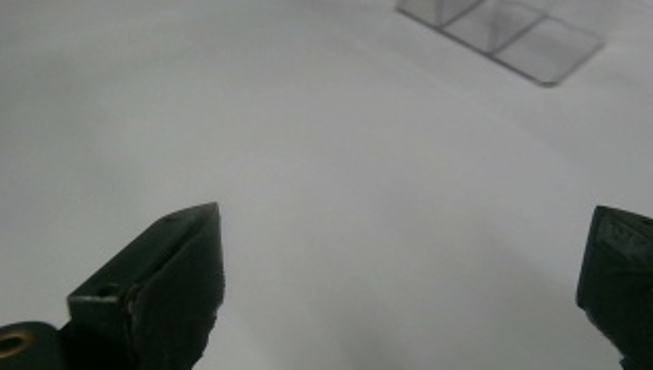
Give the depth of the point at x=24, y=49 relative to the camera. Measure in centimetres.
35.3 centimetres or so.
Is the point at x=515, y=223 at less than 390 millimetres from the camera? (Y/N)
Y
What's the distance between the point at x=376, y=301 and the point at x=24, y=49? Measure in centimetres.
About 32.6 centimetres apart.
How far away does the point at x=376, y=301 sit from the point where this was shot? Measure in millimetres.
193 millimetres.
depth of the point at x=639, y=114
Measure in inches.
Depth: 9.1 inches.
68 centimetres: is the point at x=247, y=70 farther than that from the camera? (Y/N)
N
